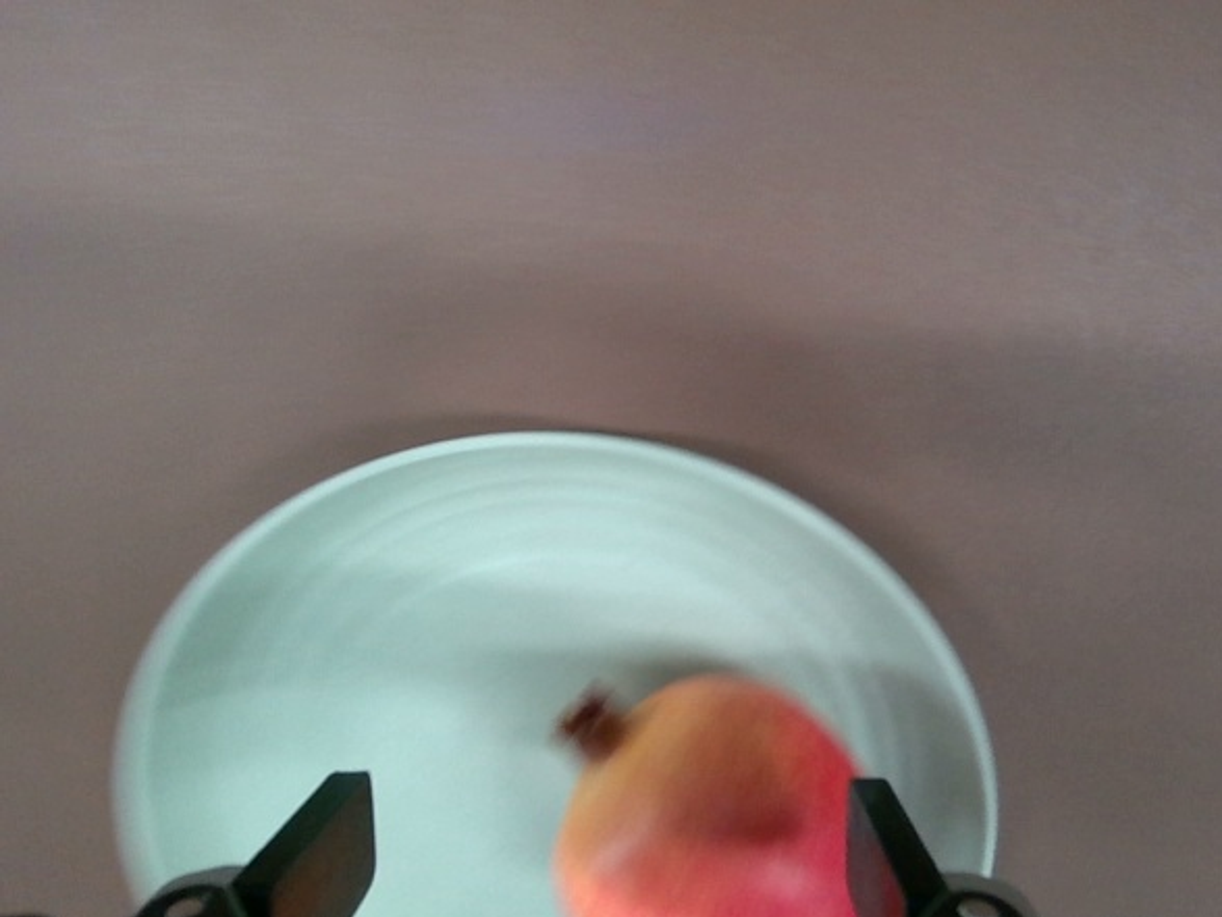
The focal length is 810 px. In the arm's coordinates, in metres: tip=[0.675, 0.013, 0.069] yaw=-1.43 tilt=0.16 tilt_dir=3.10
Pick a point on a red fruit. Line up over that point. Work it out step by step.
Red fruit: at (718, 853)
Going straight down, the gripper lands at: (624, 740)
Error right in the image ≈ 0.021 m
Error up in the image ≈ -0.014 m
Image right, in the arm's axes = (cos(yaw), sin(yaw)) = (cos(-1.43), sin(-1.43)) = (0.140, -0.990)
Image up, in the arm's axes = (-sin(yaw), cos(yaw)) = (0.990, 0.140)
Move = error right * image right + error up * image up = 0.021 * (0.140, -0.990) + (-0.014) * (0.990, 0.140) = (-0.011, -0.023) m
New position = tip + move = (0.675, 0.013) + (-0.011, -0.023) = (0.664, -0.010) m
Length of the move = sqrt((-0.011)^2 + (-0.023)^2) = 0.025 m
Already lined up (within 0.02 m)? 0.025 >= 0.02, so no
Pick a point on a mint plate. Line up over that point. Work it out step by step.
Mint plate: at (375, 604)
Going straight down, the gripper lands at: (624, 740)
Error right in the image ≈ -0.068 m
Error up in the image ≈ 0.019 m
Image right, in the arm's axes = (cos(yaw), sin(yaw)) = (cos(-1.43), sin(-1.43)) = (0.140, -0.990)
Image up, in the arm's axes = (-sin(yaw), cos(yaw)) = (0.990, 0.140)
Move = error right * image right + error up * image up = -0.068 * (0.140, -0.990) + 0.019 * (0.990, 0.140) = (0.009, 0.070) m
New position = tip + move = (0.675, 0.013) + (0.009, 0.070) = (0.684, 0.083) m
Length of the move = sqrt(0.009^2 + 0.070^2) = 0.071 m
Already lined up (within 0.02 m)? 0.071 >= 0.02, so no
